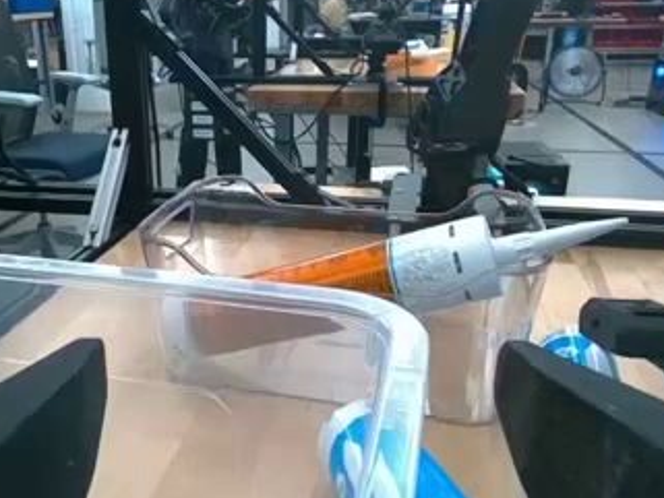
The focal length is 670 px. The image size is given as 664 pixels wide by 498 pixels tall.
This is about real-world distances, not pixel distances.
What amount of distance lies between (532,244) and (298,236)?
0.387 metres

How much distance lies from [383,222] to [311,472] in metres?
0.418

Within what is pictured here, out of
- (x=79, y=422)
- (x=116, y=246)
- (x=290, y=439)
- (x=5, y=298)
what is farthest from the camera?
(x=116, y=246)

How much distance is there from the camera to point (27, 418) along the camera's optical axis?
7.2cm

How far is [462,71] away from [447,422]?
1.081 feet

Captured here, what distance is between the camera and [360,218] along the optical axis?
0.761m

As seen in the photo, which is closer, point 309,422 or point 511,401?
point 511,401

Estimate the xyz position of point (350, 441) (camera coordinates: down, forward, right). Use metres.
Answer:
(0.098, 0.344, 0.009)

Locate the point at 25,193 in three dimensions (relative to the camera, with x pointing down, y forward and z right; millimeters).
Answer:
(-74, 831, -398)

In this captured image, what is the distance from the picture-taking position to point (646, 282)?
0.662 meters

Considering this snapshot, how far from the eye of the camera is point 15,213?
0.844m

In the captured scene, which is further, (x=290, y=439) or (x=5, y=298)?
(x=290, y=439)

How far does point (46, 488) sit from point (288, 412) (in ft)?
1.174

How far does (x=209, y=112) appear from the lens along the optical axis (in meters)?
0.776

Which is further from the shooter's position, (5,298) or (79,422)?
(5,298)

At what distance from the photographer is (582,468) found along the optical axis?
0.287 ft

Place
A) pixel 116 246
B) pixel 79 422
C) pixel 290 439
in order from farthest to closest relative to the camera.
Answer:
pixel 116 246
pixel 290 439
pixel 79 422

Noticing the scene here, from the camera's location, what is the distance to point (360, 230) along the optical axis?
765 mm

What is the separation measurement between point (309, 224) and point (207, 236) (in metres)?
0.116

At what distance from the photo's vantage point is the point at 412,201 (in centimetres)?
74.6

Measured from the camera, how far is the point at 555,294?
62.4 cm

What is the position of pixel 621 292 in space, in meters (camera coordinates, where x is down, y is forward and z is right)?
(0.039, 0.633, 0.252)

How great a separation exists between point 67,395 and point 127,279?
17.1 centimetres
